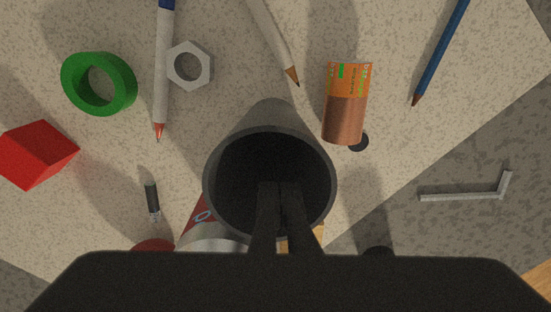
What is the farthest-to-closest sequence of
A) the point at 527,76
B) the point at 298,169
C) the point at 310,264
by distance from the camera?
the point at 527,76, the point at 298,169, the point at 310,264

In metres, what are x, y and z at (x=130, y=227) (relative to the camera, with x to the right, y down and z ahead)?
(-0.157, 0.078, 0.276)

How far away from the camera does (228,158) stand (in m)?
0.163

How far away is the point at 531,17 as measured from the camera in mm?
192

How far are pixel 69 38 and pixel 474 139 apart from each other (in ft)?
1.158

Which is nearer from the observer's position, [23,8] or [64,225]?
[23,8]

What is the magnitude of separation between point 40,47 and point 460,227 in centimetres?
42.5

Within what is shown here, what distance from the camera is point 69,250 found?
0.290m

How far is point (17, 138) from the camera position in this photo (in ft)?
0.648

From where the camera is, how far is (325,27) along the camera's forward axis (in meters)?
0.195

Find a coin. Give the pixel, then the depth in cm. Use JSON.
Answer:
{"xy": [361, 145], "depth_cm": 23.3}

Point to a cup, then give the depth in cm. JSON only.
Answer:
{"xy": [267, 164], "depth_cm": 20.7}

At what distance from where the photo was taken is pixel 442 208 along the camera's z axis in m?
0.266

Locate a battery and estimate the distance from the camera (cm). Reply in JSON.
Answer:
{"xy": [345, 101], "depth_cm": 18.6}

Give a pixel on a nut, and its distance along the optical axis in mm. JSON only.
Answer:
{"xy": [178, 70], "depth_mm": 199}

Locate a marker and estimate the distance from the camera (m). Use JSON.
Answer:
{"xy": [161, 64], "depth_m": 0.196}

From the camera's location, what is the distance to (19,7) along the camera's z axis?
7.50 inches

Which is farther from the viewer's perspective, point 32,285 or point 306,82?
point 32,285

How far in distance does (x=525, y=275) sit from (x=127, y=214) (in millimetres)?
1665

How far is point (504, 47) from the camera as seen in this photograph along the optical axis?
201 millimetres

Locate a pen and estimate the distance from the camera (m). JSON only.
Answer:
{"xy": [273, 38], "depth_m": 0.189}

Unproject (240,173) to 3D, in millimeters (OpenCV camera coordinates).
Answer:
(-24, 12, 177)

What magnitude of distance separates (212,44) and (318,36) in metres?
0.082
